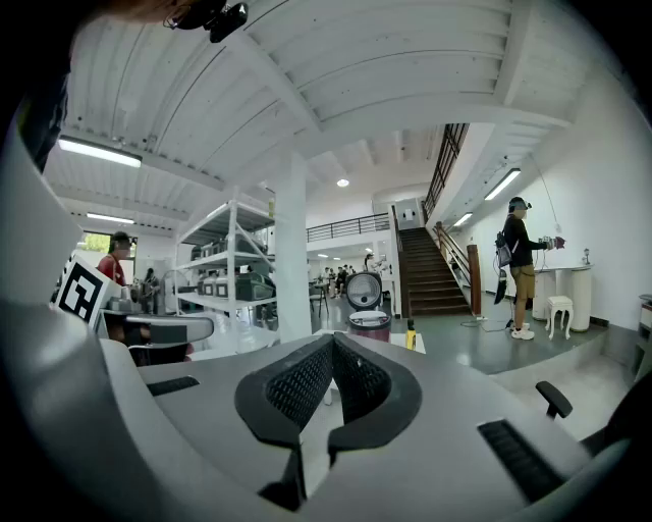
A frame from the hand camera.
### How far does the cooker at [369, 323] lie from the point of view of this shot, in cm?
~73.4 cm.

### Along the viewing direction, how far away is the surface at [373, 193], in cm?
~632.9 cm.

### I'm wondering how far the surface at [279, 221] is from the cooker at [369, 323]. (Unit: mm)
~1235 mm.

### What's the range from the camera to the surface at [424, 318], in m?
~2.506 m.

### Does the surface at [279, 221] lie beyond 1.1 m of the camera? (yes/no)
Yes.

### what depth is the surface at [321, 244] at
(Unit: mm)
~7360 mm.

